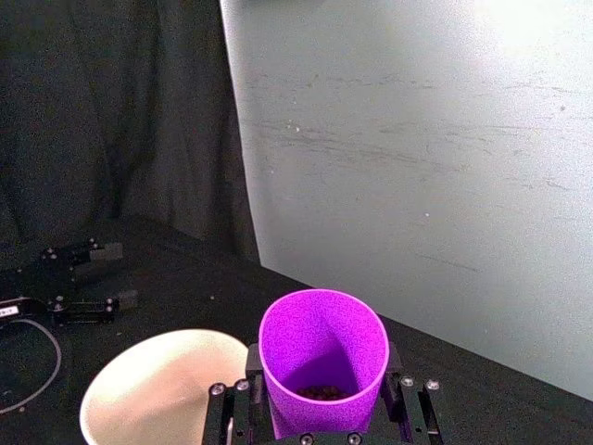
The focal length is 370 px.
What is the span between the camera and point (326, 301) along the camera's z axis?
16.3 centimetres

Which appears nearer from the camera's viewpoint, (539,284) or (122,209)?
(539,284)

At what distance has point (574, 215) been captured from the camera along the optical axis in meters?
0.567

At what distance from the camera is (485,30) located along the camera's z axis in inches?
22.26

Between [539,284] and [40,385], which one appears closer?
[40,385]

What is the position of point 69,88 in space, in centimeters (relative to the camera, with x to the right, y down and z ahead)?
(-45.8, -27.2, 73.0)

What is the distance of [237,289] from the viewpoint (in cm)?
55.5

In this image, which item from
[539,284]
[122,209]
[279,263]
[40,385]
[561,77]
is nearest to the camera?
[40,385]

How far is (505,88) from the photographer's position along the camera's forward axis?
1.880ft

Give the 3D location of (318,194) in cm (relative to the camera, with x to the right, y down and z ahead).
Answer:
(5.4, -6.9, 87.6)

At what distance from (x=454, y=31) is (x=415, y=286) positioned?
0.492m

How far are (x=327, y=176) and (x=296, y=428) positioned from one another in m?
0.731

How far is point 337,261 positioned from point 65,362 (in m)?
0.614

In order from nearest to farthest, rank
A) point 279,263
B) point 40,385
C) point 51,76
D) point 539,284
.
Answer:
point 40,385 → point 539,284 → point 51,76 → point 279,263

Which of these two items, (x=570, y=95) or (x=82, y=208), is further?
(x=82, y=208)

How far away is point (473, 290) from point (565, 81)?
38.9 centimetres

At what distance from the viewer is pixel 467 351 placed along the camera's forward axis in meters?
0.420

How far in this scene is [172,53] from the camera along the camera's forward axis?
81.8 centimetres

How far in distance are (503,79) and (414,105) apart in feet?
0.485

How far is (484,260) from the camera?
2.225 feet

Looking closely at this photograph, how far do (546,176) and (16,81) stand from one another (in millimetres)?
949

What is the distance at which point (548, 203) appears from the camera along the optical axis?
0.585m

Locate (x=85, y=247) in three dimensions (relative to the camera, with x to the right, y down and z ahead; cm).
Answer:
(-23.8, 2.7, 41.0)
